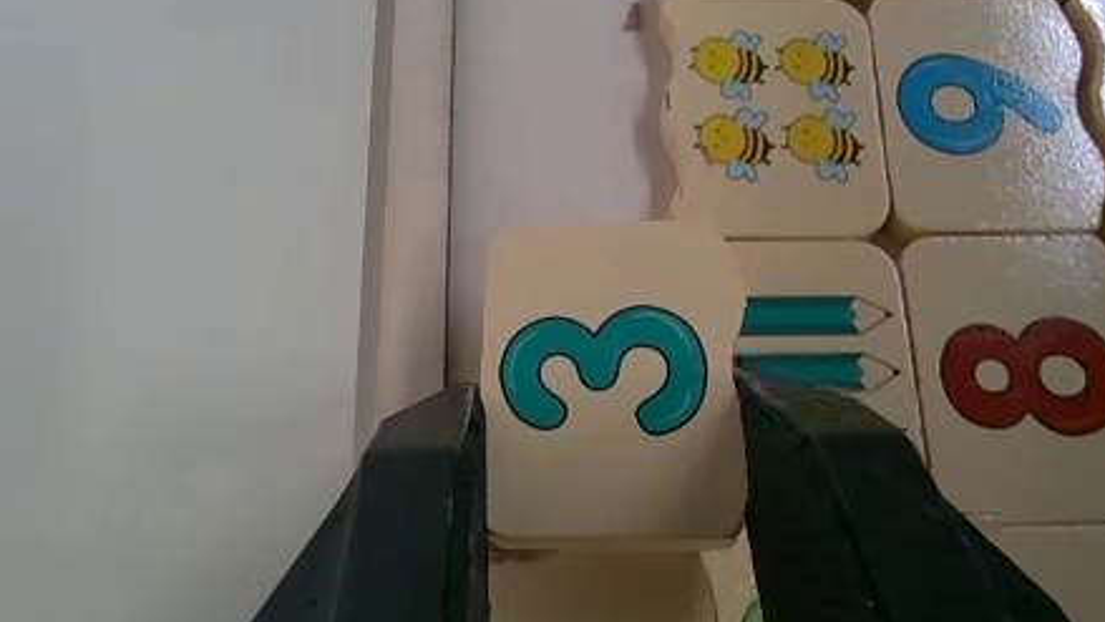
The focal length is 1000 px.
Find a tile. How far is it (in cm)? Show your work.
Pixel: (990, 149)
Edge pixels: (884, 115), (1078, 109)
Span in pixels = sqrt((1078 - 884)**2 + (115 - 109)**2) = 194 px
True span ~ 2.6 cm
Distance from the camera = focal length * true span / span in pixels = 1000 * 2.6 / 194 = 13.4 cm
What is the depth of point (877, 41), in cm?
13.3
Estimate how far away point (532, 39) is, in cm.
13.9
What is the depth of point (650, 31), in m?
0.136
